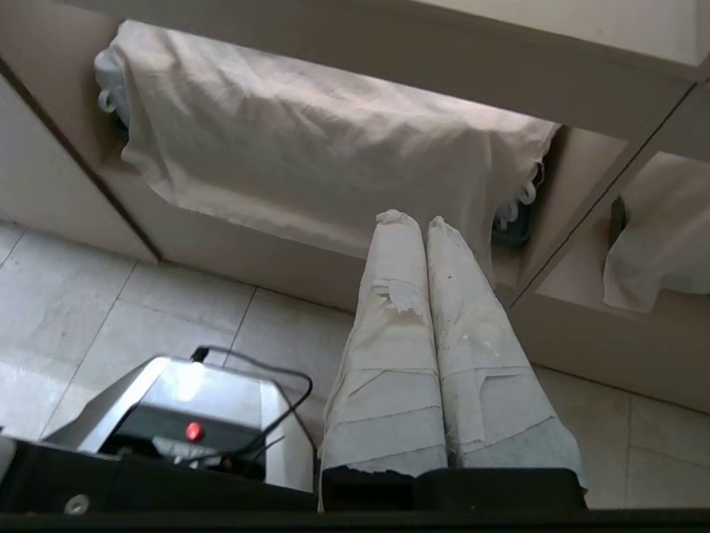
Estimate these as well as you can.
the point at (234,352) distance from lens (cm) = 118.9
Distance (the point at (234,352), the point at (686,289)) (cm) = 96.5
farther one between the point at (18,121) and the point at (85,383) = point at (85,383)
